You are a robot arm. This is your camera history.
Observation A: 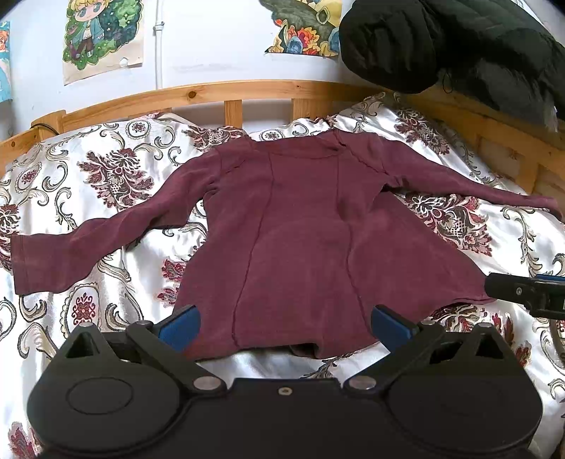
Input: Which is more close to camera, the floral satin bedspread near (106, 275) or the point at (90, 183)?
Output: floral satin bedspread near (106, 275)
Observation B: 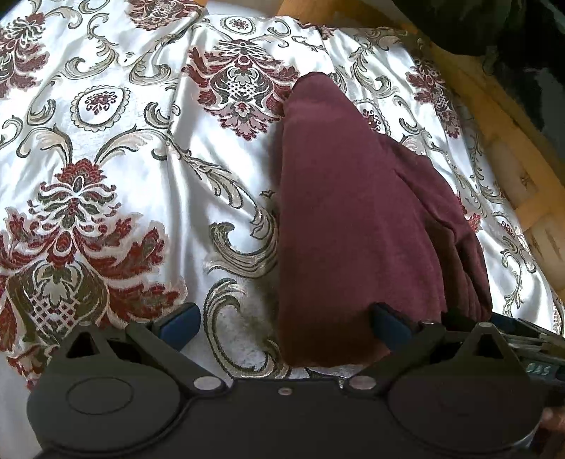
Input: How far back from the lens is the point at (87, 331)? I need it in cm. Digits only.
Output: 7.3
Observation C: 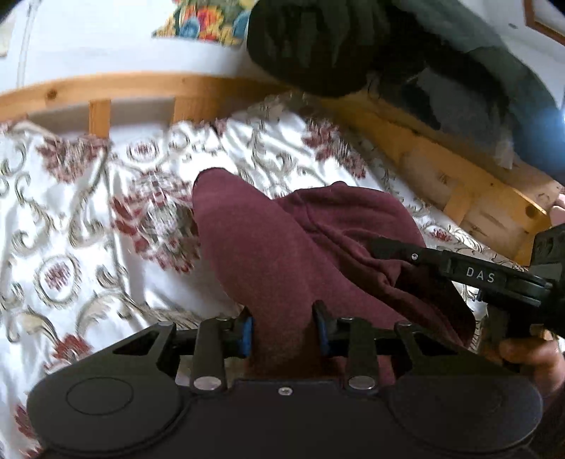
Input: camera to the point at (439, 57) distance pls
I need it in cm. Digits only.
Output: 30.3
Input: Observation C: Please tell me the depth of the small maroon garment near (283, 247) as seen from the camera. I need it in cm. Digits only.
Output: 15.4
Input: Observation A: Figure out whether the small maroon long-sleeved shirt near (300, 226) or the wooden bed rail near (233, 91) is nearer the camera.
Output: small maroon long-sleeved shirt
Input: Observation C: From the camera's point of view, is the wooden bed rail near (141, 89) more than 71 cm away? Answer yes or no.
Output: No
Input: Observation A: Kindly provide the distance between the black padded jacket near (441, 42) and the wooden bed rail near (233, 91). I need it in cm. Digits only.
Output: 52.1
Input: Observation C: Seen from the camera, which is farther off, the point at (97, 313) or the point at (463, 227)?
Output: point at (463, 227)
